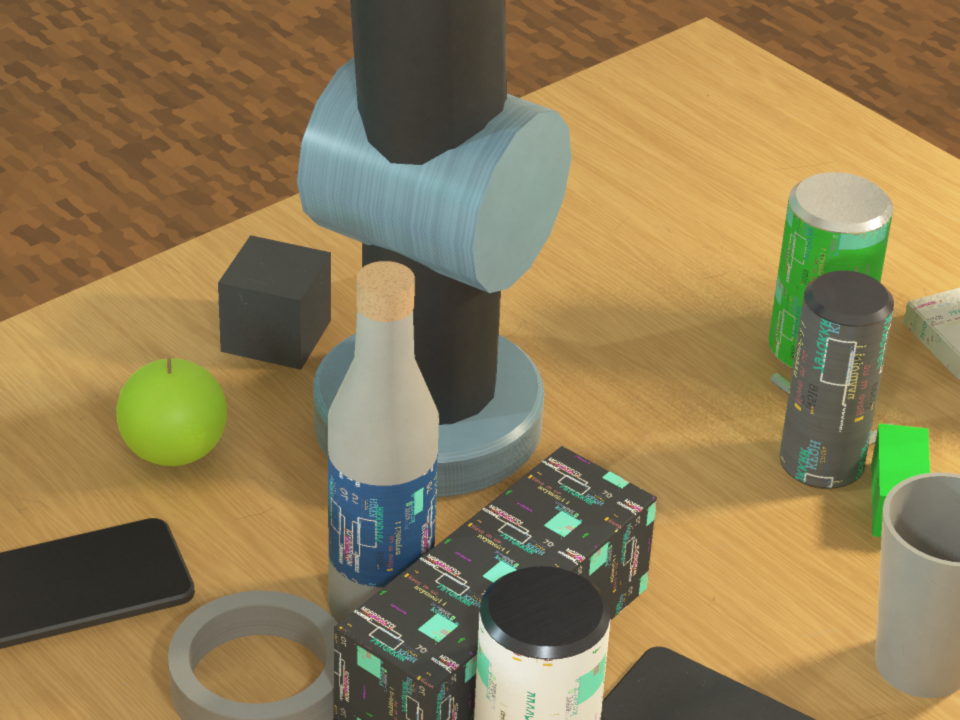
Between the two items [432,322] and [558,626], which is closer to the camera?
[558,626]

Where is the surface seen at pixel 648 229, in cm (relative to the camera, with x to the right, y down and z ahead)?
(11.9, -9.3, 165.5)

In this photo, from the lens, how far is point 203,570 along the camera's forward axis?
4.471 feet

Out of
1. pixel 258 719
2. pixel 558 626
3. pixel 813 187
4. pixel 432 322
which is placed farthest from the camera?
pixel 813 187

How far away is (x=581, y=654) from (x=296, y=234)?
0.56m

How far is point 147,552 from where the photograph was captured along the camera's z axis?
4.465 ft

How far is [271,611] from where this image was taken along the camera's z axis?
131.1 centimetres

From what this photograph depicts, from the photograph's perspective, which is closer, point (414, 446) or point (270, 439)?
point (414, 446)

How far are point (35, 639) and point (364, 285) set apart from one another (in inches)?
11.58

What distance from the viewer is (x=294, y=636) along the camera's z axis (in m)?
1.32

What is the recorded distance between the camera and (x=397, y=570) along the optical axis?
129.4cm

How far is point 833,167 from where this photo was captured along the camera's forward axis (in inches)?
67.99

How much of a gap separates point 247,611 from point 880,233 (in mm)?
467

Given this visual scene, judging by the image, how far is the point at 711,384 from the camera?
1.52m

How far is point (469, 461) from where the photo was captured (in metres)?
1.40

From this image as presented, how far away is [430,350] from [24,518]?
262mm

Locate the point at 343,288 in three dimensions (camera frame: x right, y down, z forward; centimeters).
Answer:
(-9.3, -4.9, 158.6)
